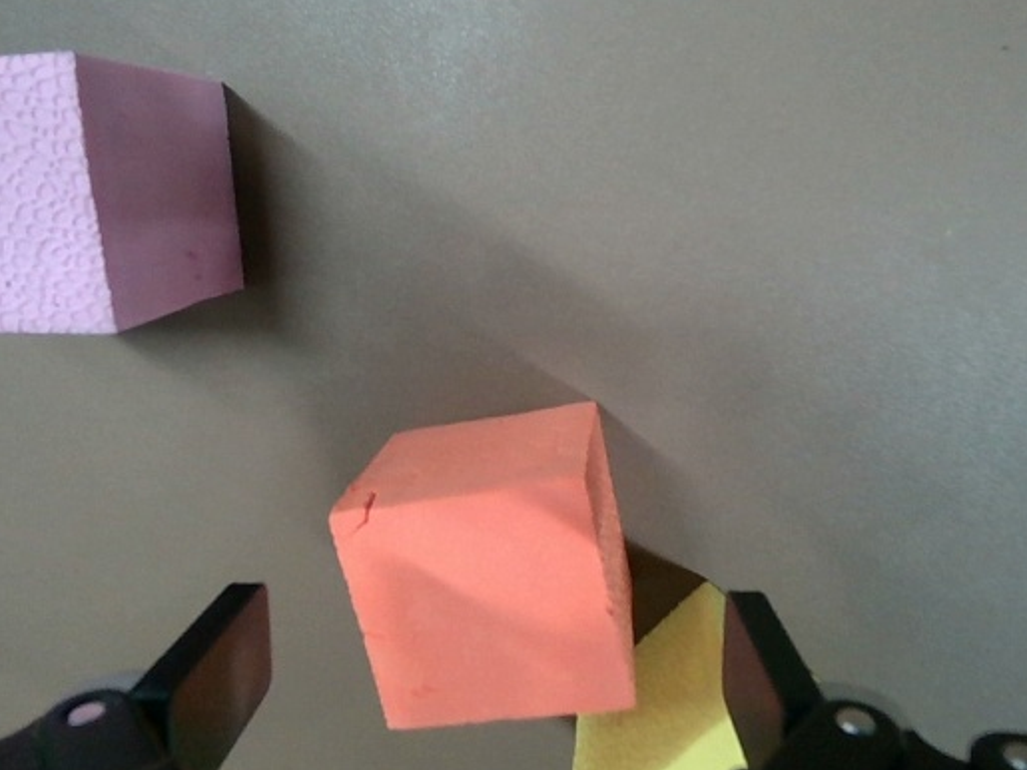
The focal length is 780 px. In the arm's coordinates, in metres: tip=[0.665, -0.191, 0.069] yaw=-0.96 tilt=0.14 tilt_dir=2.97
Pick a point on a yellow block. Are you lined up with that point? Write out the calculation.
Yellow block: at (667, 753)
Going straight down, the gripper lands at: (507, 597)
Error right in the picture ~ 0.038 m
Error up in the picture ~ -0.042 m
Picture right, in the arm's axes = (cos(yaw), sin(yaw)) = (cos(-0.96), sin(-0.96)) = (0.574, -0.819)
Picture up, in the arm's axes = (-sin(yaw), cos(yaw)) = (0.819, 0.574)
Move = error right * picture right + error up * picture up = 0.038 * (0.574, -0.819) + (-0.042) * (0.819, 0.574) = (-0.013, -0.055) m
Goal = tip + move = (0.665, -0.191) + (-0.013, -0.055) = (0.652, -0.246) m
Distance to move = sqrt((-0.013)**2 + (-0.055)**2) = 0.057 m
Lined up (within 0.02 m)? 0.057 >= 0.02, so no
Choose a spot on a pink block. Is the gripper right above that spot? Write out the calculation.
Pink block: at (68, 190)
Going straight down, the gripper lands at: (507, 597)
Error right in the picture ~ -0.093 m
Error up in the picture ~ 0.093 m
Picture right, in the arm's axes = (cos(yaw), sin(yaw)) = (cos(-0.96), sin(-0.96)) = (0.574, -0.819)
Picture up, in the arm's axes = (-sin(yaw), cos(yaw)) = (0.819, 0.574)
Move = error right * picture right + error up * picture up = -0.093 * (0.574, -0.819) + 0.093 * (0.819, 0.574) = (0.023, 0.130) m
Goal = tip + move = (0.665, -0.191) + (0.023, 0.130) = (0.688, -0.061) m
Distance to move = sqrt(0.023**2 + 0.130**2) = 0.132 m
Lined up (within 0.02 m)? 0.132 >= 0.02, so no
